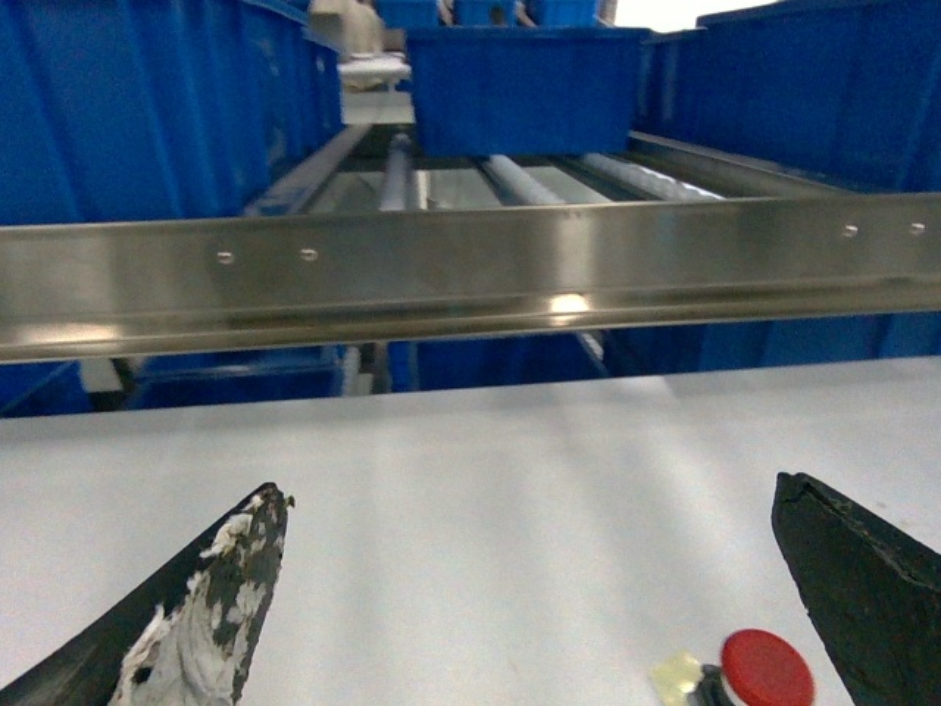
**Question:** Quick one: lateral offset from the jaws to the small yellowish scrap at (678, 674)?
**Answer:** 9.8 centimeters right, roughly.

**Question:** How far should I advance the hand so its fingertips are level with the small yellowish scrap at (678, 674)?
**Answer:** About 11.8 centimeters, forward only.

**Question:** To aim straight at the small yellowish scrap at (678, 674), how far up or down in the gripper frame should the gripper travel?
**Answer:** Just 23.8 centimeters down.

